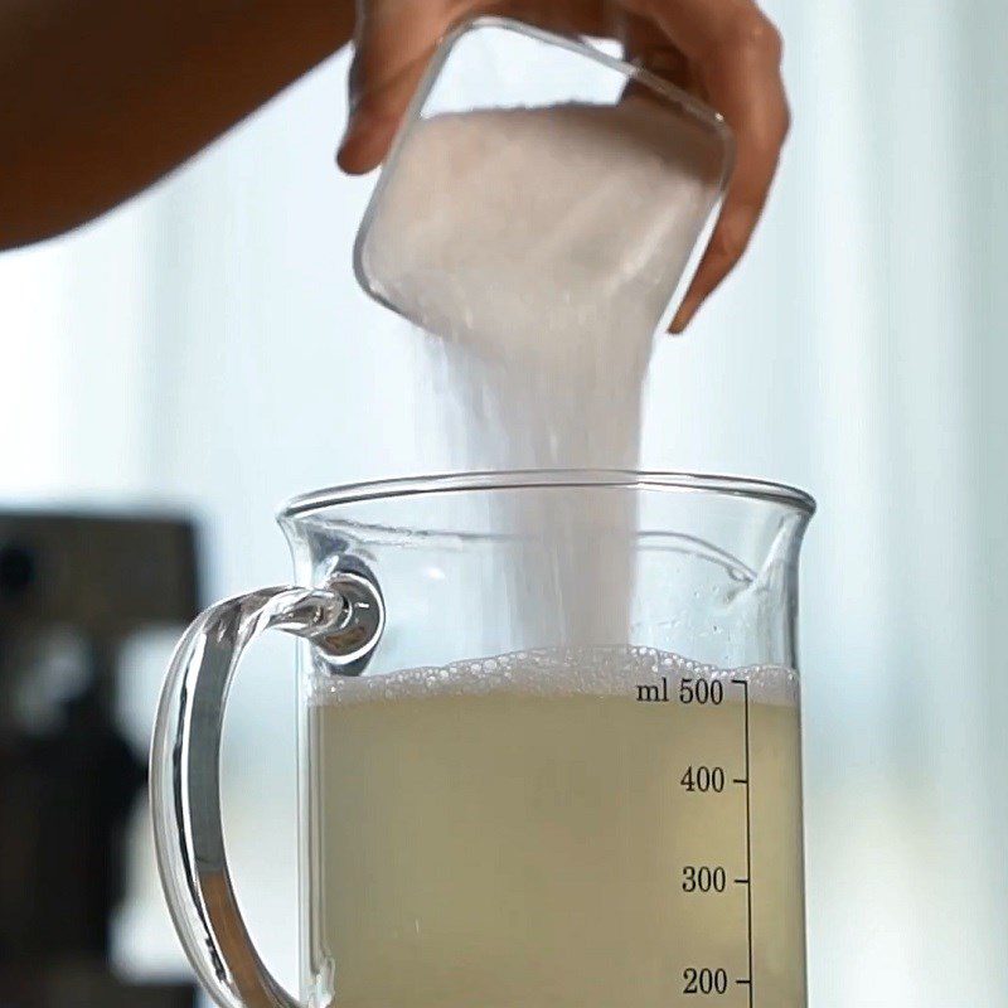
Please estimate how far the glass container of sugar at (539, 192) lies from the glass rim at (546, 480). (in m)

0.105 m

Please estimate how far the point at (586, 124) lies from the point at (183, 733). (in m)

0.160 m

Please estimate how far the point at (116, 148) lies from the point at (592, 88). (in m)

0.177 m

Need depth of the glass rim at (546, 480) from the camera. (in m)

0.469 m

